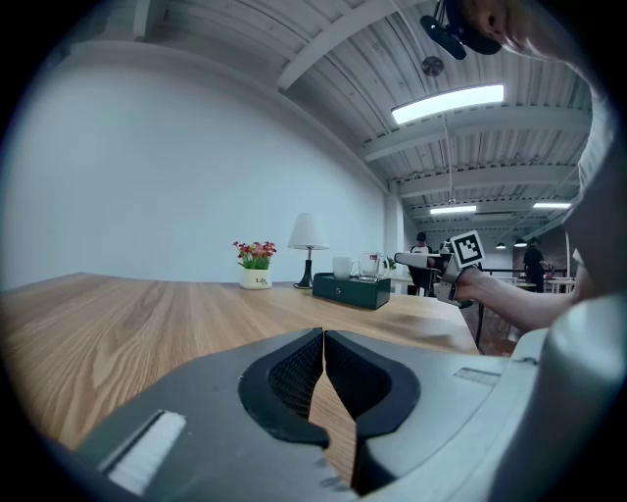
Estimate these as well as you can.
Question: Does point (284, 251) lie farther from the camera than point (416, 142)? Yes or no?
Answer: no

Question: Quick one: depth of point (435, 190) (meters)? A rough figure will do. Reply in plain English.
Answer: Looks like 2.6 m.

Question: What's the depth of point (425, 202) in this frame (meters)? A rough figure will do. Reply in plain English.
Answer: I'd estimate 3.7 m.

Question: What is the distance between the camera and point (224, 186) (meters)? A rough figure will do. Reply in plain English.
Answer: Approximately 1.0 m.

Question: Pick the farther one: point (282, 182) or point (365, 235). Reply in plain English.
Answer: I'd go with point (365, 235).

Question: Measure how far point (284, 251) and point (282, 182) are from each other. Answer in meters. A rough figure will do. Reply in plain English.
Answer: They're about 0.7 m apart.

